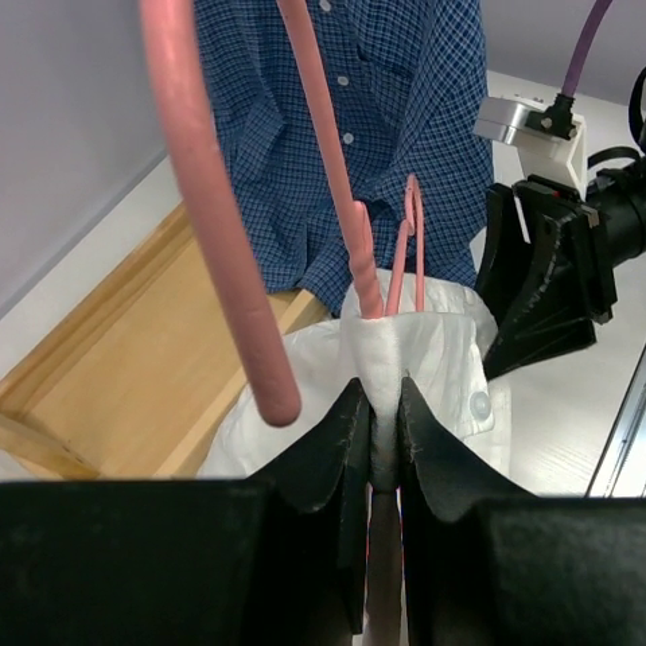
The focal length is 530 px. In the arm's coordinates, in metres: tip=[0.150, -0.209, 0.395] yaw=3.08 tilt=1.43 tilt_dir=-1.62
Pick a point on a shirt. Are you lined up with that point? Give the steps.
Shirt: at (403, 59)
Where the gripper would land, going straight down: (381, 391)
Gap right in the image ~ 0.001 m
Gap up in the image ~ 0.392 m
Image right, in the arm's axes = (cos(yaw), sin(yaw)) = (cos(3.08), sin(3.08)) = (-0.998, 0.062)
Image up, in the arm's axes = (-sin(yaw), cos(yaw)) = (-0.062, -0.998)
Move = gap right * image right + gap up * image up = 0.001 * (-0.998, 0.062) + 0.392 * (-0.062, -0.998) = (-0.025, -0.391) m
New position = tip + move = (0.150, -0.209) + (-0.025, -0.391) = (0.125, -0.600) m
Distance to move = sqrt((-0.025)**2 + (-0.391)**2) = 0.392 m
Lined up (within 0.02 m)? 0.392 >= 0.02, so no
